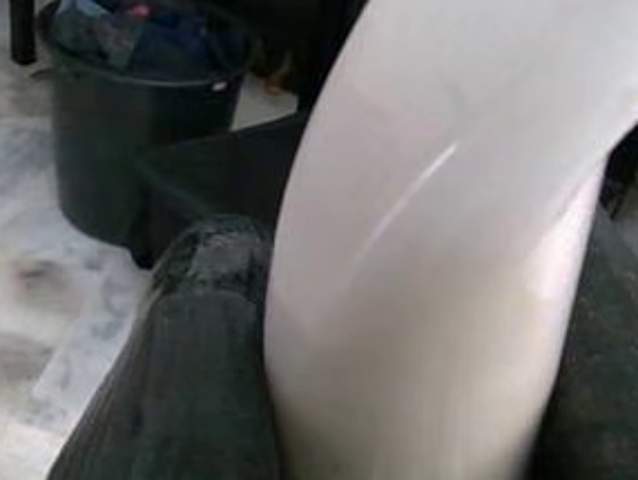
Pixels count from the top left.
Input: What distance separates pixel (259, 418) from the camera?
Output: 62 millimeters
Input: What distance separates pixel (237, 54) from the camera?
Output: 1123 millimeters
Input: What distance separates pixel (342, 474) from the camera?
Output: 65 millimeters
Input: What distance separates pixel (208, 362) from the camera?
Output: 64 millimeters
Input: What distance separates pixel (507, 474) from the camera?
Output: 68 millimeters
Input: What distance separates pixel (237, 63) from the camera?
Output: 1104 millimeters
